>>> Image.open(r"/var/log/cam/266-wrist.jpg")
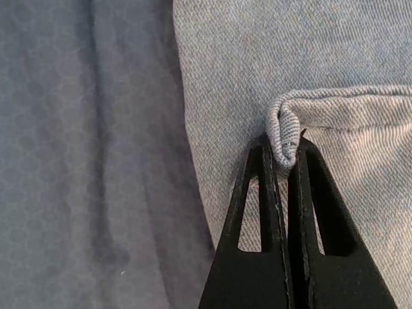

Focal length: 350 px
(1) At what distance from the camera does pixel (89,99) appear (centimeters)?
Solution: 14.8
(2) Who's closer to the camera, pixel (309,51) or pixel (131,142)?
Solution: pixel (309,51)
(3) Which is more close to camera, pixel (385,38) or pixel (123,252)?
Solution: pixel (385,38)
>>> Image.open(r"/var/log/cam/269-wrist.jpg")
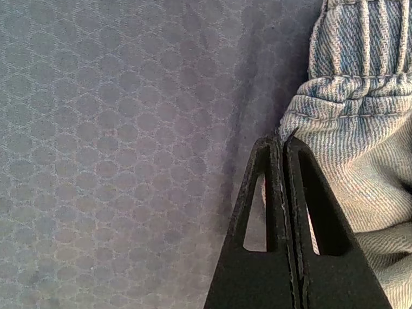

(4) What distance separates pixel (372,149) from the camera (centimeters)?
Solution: 12.8
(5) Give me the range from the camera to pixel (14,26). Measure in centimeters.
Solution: 10.8
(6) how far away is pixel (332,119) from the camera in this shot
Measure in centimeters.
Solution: 11.9
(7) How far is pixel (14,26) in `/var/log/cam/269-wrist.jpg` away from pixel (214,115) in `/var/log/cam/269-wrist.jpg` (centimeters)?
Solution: 6.5
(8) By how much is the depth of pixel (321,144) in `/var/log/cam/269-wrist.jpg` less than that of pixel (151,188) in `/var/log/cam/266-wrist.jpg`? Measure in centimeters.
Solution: 4.7
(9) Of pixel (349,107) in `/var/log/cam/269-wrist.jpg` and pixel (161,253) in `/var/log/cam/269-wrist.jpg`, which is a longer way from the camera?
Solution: pixel (161,253) in `/var/log/cam/269-wrist.jpg`
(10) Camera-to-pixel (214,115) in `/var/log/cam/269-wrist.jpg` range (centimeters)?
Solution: 12.8
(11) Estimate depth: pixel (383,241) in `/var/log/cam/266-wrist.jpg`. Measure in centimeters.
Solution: 14.4
